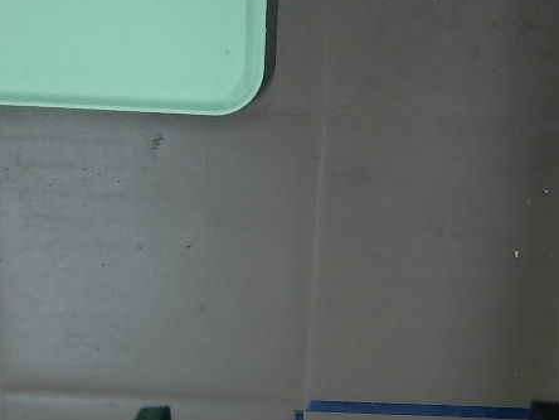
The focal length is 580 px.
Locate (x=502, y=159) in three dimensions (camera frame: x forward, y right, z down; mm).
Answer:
(431, 167, -38)

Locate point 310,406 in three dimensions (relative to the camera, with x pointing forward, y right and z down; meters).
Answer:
(0.472, 0.025, 0.159)

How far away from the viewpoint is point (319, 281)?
451 millimetres

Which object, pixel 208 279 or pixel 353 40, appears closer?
pixel 353 40

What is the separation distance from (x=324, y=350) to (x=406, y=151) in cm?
16.8

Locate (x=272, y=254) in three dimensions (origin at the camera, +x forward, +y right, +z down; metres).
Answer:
(0.447, -0.005, 0.034)

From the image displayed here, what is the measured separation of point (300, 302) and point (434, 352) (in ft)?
0.380

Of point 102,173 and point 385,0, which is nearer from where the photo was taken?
point 385,0

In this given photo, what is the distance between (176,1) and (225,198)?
14.3 centimetres

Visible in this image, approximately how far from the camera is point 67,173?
0.437 meters

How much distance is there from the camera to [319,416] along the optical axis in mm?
474

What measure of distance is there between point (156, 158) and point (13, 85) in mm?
112

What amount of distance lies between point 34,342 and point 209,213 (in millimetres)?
172

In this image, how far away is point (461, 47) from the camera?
41.5 cm

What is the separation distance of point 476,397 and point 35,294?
14.08 inches

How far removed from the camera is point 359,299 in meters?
0.454

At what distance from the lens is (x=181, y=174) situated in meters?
0.436

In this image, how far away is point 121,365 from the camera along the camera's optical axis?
1.530 ft

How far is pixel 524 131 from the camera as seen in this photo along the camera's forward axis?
0.426 metres

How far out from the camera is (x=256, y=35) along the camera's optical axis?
416 millimetres

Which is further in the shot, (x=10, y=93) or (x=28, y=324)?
(x=28, y=324)
